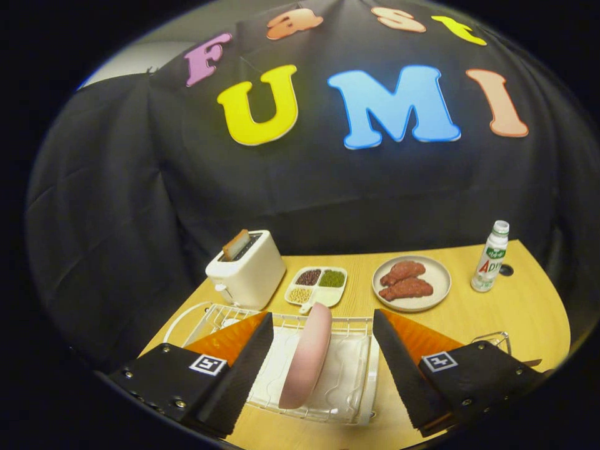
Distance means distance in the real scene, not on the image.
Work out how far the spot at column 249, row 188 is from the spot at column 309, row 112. About 35.6 centimeters.
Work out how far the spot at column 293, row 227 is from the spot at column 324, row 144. About 34.5 centimeters.
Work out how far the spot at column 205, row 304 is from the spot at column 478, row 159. About 100.6 centimeters.
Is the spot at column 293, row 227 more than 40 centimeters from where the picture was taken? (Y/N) Y.
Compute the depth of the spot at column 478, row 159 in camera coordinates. About 40.6 centimeters.
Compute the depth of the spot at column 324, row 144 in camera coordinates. About 56.4 centimeters.
